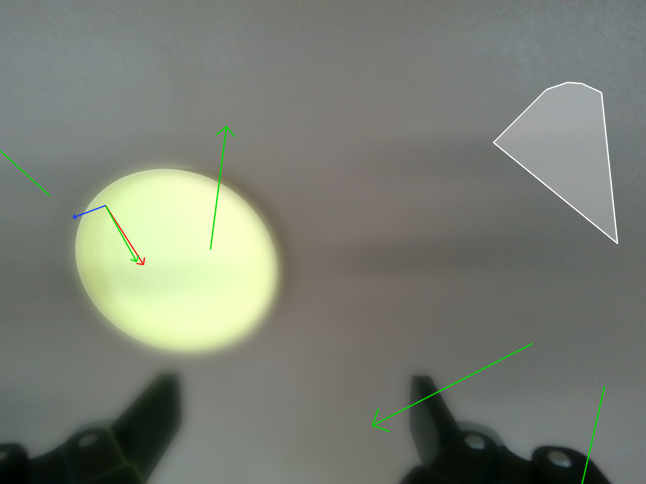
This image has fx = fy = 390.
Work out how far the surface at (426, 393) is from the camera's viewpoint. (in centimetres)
Looks like 13.1 cm.
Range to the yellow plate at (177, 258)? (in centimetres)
It's about 37.7 cm away.
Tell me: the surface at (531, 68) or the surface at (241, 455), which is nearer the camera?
the surface at (531, 68)
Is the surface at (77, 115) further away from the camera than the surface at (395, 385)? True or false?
False.
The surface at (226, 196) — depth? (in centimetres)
35.3 cm.
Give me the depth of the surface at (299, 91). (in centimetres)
That's 33.0 cm.
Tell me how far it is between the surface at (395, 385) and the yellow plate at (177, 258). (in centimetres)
Looks like 27.0 cm.
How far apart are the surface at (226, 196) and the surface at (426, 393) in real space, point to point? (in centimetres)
It's about 27.0 cm.
